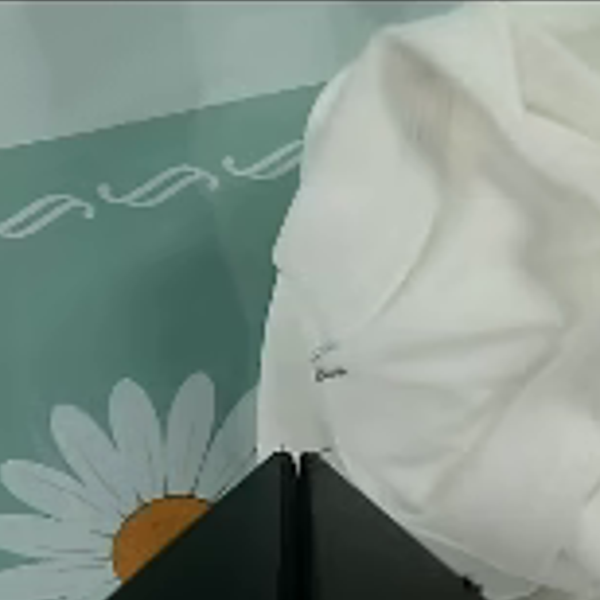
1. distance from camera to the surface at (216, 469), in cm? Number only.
28.9
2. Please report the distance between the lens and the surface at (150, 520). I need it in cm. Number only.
28.8
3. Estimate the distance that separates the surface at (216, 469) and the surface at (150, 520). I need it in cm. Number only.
2.6
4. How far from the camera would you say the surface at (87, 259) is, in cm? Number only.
25.9
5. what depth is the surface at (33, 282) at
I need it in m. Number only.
0.256
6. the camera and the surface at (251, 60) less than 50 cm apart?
yes
